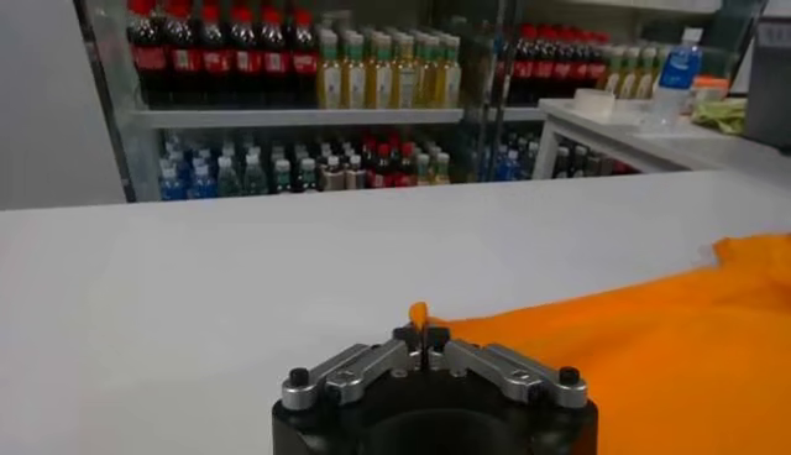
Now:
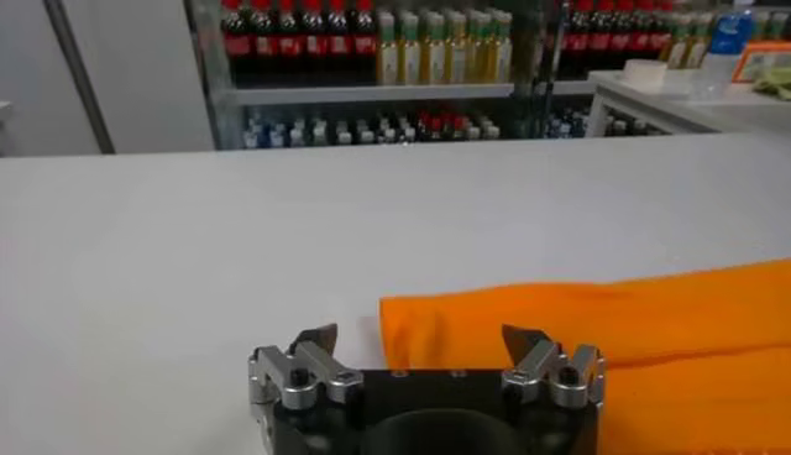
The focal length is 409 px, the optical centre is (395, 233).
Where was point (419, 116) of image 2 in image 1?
[364, 142]
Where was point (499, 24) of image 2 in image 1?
[448, 47]
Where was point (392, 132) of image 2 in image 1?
[335, 160]
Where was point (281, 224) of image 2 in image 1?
[222, 329]
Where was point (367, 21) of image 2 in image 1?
[307, 38]
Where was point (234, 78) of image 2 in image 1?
[145, 97]
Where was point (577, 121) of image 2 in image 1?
[523, 147]
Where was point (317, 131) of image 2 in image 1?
[249, 159]
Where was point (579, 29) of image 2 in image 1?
[524, 56]
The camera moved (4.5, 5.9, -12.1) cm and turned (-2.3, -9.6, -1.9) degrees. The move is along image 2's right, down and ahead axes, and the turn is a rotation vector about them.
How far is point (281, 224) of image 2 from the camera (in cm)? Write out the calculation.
In image 1: (222, 329)
Lens distortion: small
Without the rotation = (222, 329) rotated by (2.3, 9.6, 1.9) degrees = (297, 303)
Disparity in y = 303 - 224 = 79 px
Pixels from centre = 303 - 233 = 70 px
Depth = (focal length × move down - pixels from centre × move ahead) / disparity = (409 × 5.9 - 70 × (-12.1)) / 79 = (2413.1 - (-847)) / 79 = 3260.1 / 79 = 41.3 cm
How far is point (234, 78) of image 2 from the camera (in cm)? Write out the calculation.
In image 1: (145, 97)
Lens distortion: small
Without the rotation = (145, 97) rotated by (2.3, 9.6, 1.9) degrees = (233, 84)
Disparity in y = 84 - 78 = 6 px, too small to triangulate
Depth by eye ≈ 119.2 cm
